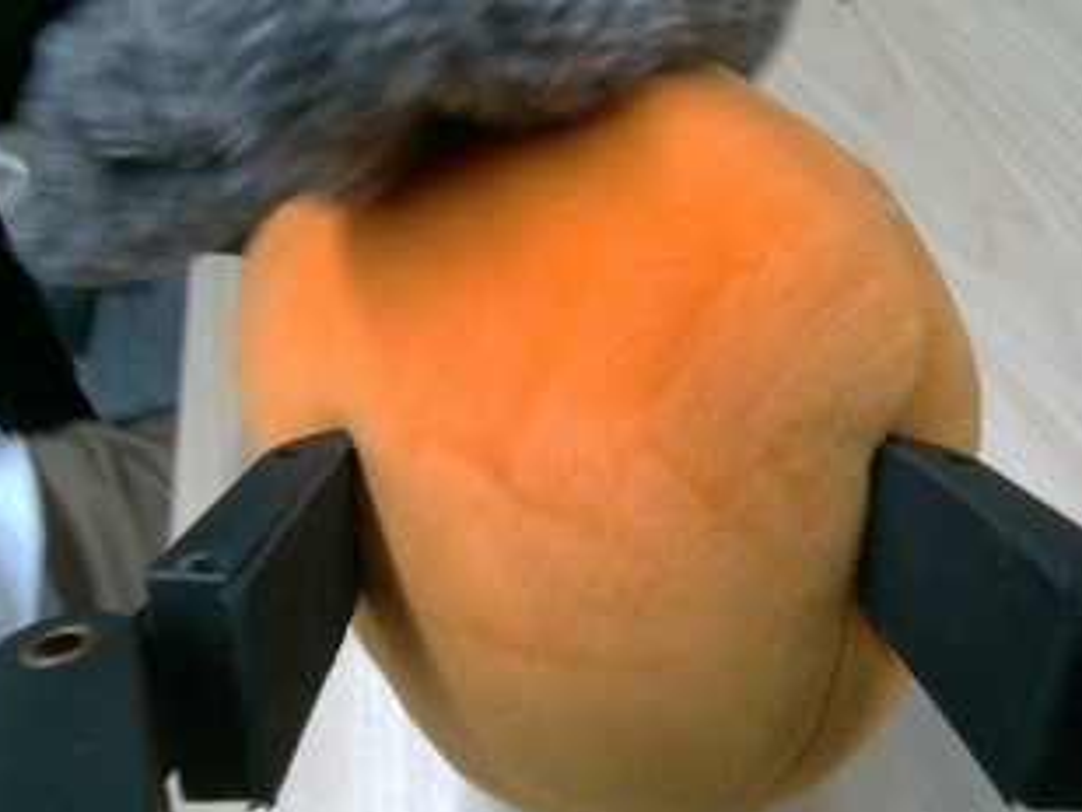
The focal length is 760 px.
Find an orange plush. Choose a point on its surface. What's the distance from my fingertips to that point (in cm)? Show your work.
Where the fingertips would meet: pixel (595, 464), depth ≈ 11.2 cm
Orange plush: pixel (621, 330), depth ≈ 9.4 cm
Ahead = object depth − fingertip depth = 9.4 − 11.2 = -1.8 cm
Right of the fingertips ≈ 0.2 cm
Down from the fingertips ≈ -1.8 cm
Distance = √(ahead² + right² + down²) = √((-1.8)² + 0.2² + (-1.8)²) = 2.6 cm
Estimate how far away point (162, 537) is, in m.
0.30
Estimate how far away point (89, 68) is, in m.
0.12
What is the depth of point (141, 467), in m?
0.32
